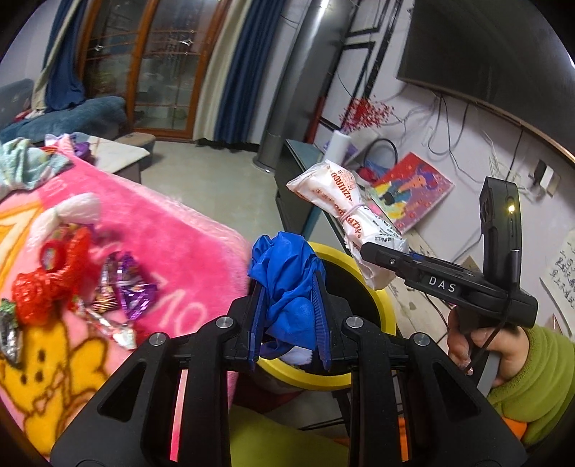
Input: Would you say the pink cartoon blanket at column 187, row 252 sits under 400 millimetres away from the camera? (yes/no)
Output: Yes
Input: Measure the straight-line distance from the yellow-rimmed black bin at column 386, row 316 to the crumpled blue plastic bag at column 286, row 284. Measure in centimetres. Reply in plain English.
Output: Straight-line distance, the yellow-rimmed black bin at column 386, row 316 to the crumpled blue plastic bag at column 286, row 284: 30.2 centimetres.
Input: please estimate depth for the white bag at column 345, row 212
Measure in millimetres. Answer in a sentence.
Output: The range from the camera to the white bag at column 345, row 212 is 232 millimetres.
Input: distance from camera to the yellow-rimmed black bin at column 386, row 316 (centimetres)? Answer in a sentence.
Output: The yellow-rimmed black bin at column 386, row 316 has a depth from the camera of 32.9 centimetres.
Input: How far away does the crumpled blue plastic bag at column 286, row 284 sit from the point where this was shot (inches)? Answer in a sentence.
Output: The estimated depth of the crumpled blue plastic bag at column 286, row 284 from the camera is 4.4 inches.
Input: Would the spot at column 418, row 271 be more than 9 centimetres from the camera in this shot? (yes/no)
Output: Yes
